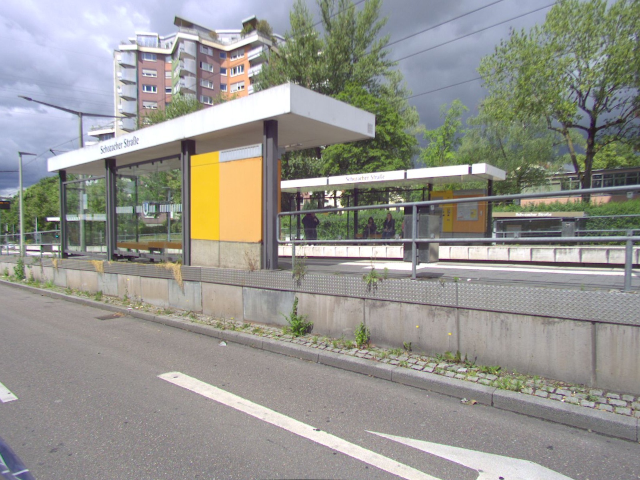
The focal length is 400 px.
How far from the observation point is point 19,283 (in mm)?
13772

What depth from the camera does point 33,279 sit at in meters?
14.0

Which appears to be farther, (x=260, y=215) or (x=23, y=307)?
(x=23, y=307)

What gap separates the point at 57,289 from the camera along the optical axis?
11879 millimetres

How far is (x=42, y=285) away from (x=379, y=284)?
12986 millimetres

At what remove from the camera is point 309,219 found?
1904 cm

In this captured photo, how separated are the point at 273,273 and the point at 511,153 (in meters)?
34.3

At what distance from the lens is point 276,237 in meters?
6.25

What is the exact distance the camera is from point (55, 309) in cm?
902

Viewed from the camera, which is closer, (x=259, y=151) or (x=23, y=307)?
(x=259, y=151)

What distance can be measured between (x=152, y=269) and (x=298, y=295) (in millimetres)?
4271

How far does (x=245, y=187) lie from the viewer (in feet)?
21.5

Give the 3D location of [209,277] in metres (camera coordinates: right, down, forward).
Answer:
(-2.00, 0.65, 7.16)

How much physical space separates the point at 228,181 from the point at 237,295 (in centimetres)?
190

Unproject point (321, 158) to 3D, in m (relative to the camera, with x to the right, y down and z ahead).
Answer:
(0.12, -7.50, 37.68)

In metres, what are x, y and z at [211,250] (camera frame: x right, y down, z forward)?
(-1.97, 0.19, 7.18)

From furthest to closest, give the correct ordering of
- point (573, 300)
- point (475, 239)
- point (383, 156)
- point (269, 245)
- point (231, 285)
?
point (383, 156)
point (231, 285)
point (269, 245)
point (475, 239)
point (573, 300)

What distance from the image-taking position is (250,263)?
21.1 feet

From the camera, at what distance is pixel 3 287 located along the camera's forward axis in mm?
13768

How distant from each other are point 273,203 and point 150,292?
4177 millimetres

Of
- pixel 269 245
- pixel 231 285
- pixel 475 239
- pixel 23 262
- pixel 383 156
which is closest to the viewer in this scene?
pixel 475 239

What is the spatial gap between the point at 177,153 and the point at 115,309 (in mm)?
3622

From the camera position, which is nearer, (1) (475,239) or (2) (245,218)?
(1) (475,239)
